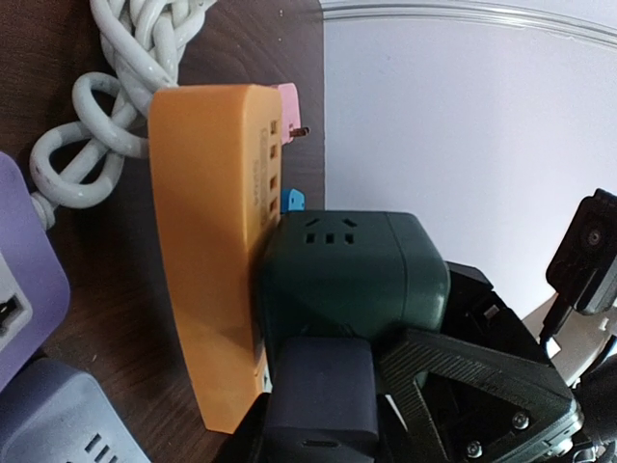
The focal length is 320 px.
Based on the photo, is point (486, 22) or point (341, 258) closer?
point (341, 258)

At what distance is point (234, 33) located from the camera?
206mm

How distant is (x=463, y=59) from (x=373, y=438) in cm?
63.4

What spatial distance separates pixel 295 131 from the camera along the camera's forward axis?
29.9cm

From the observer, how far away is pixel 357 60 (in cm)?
54.3

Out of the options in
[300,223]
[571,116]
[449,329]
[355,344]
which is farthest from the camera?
[571,116]

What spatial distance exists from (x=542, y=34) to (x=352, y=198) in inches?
20.64

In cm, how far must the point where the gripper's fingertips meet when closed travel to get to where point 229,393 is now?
4.7

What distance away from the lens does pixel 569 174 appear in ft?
1.575

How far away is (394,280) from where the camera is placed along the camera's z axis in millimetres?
88

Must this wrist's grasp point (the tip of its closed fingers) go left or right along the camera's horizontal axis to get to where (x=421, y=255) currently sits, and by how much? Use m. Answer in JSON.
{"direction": "right", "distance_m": 0.030}

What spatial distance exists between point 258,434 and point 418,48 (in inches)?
25.01

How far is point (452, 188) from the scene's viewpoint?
1.780 ft

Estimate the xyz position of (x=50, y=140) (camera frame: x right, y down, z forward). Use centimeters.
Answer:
(-8.7, -3.3, 7.8)

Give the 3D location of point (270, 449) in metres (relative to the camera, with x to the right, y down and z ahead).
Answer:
(-0.011, 0.050, 0.067)

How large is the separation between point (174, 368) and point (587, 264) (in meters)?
0.215

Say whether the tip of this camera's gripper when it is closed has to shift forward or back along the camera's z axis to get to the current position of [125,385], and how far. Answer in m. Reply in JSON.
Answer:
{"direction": "forward", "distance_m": 0.030}

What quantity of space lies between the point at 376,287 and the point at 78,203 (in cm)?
9.3

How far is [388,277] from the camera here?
0.291 ft

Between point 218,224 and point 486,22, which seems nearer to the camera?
point 218,224

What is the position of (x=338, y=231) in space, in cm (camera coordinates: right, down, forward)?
(0.8, -0.3, 11.1)

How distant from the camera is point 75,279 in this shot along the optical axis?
100mm

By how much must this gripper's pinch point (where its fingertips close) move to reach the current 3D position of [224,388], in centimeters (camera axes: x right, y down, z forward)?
(-3.9, 0.7, 2.7)

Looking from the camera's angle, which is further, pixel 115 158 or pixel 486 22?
pixel 486 22

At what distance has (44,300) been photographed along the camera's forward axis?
0.062m

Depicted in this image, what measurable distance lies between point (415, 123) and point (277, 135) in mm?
499

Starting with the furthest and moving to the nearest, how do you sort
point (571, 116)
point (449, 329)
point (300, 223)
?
point (571, 116), point (449, 329), point (300, 223)
